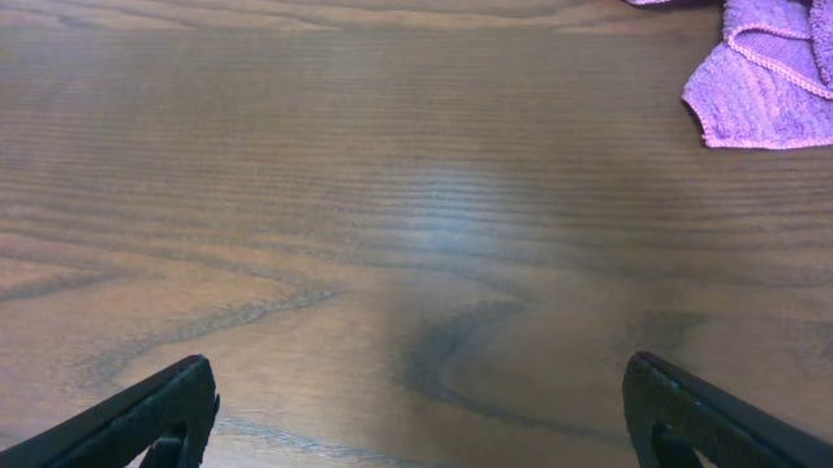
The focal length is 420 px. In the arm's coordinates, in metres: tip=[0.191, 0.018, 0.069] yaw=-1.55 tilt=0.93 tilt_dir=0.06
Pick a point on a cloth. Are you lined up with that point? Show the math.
Cloth: at (759, 89)
Spot straight below the gripper: (425, 420)
Error right in the picture ≈ 0.179 m
Error up in the picture ≈ 0.158 m
Picture right, in the arm's axes = (cos(yaw), sin(yaw)) = (cos(-1.55), sin(-1.55)) = (0.021, -1.000)
Picture up, in the arm's axes = (-sin(yaw), cos(yaw)) = (1.000, 0.021)
Move = error right × picture right + error up × picture up = 0.179 × (0.021, -1.000) + 0.158 × (1.000, 0.021) = (0.162, -0.176) m
Target = tip + move = (0.191, 0.018) + (0.162, -0.176) = (0.353, -0.158) m
Distance to move = √(0.162² + (-0.176)²) = 0.239 m
Lined up (within 0.02 m)? 0.239 ≥ 0.02, so no
